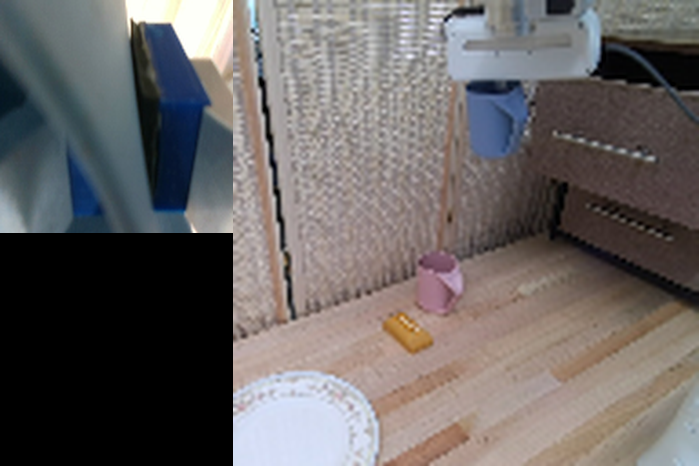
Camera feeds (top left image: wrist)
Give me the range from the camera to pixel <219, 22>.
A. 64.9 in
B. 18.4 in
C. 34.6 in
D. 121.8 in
B.

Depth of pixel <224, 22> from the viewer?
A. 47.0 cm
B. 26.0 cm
A.

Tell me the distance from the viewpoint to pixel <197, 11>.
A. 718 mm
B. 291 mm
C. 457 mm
C.

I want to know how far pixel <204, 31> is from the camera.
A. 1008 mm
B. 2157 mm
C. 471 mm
C.

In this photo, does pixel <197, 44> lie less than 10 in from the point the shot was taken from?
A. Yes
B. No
B.

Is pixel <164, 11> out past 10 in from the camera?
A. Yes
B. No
A.

